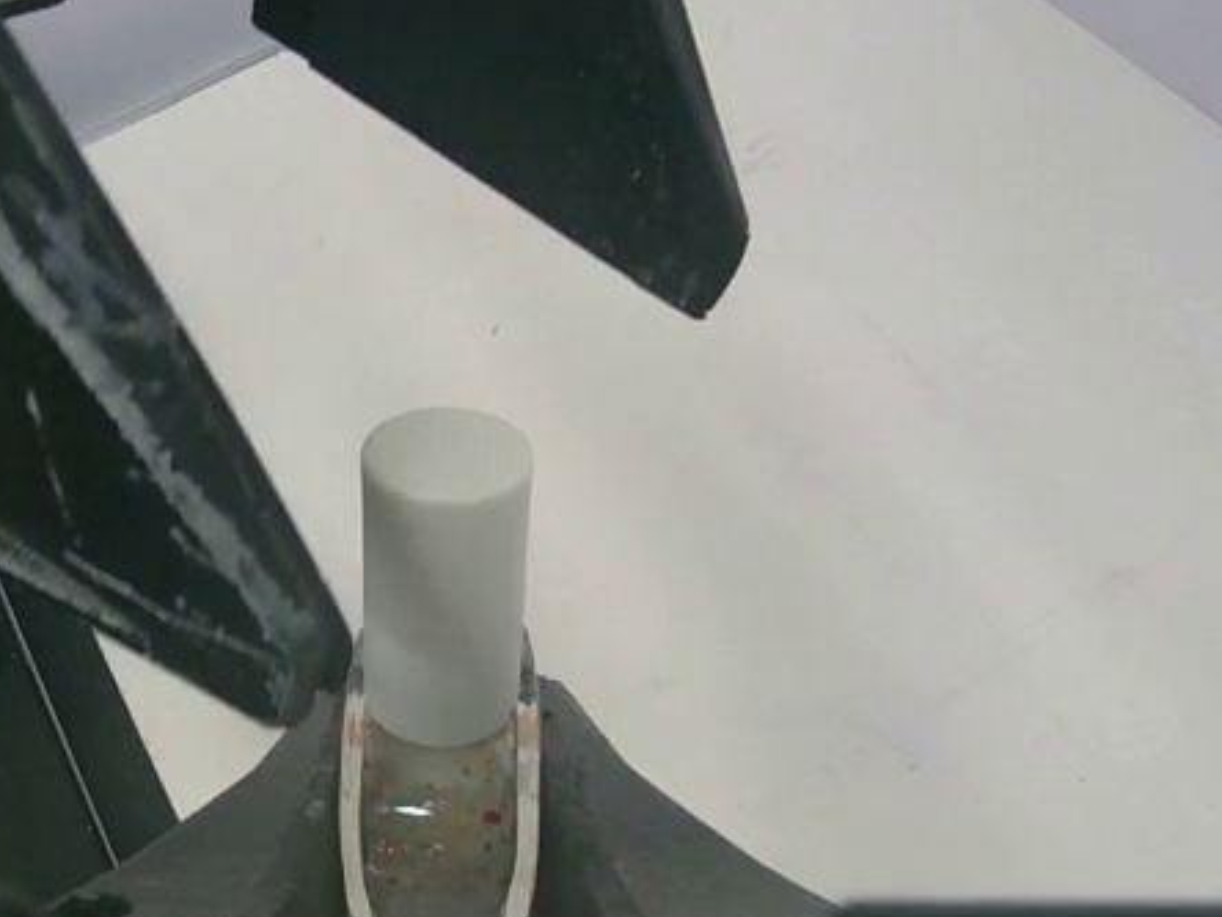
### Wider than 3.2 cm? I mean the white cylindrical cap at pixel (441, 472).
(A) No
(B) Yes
(A) No

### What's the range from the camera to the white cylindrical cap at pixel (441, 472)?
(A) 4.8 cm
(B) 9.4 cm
(B) 9.4 cm

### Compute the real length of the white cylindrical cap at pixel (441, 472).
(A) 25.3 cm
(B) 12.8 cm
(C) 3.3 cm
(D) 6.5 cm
(C) 3.3 cm

